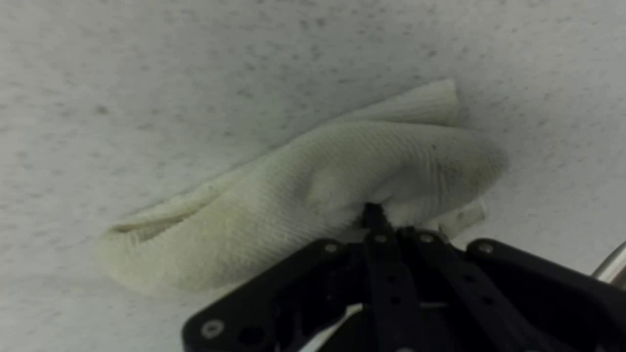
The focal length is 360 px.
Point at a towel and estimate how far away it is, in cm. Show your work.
Location: (392, 157)
Edge pixels: (113, 278), (489, 141)
Size in pixels = √((489 - 113)² + (278 - 141)²) = 400 px
Real size ≈ 17.2 cm
Distance = focal length × real size / size in pixels = 360 × 17.2 / 400 = 15.5 cm
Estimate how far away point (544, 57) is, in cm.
16.0
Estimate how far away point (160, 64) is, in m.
0.12
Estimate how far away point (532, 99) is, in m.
0.17
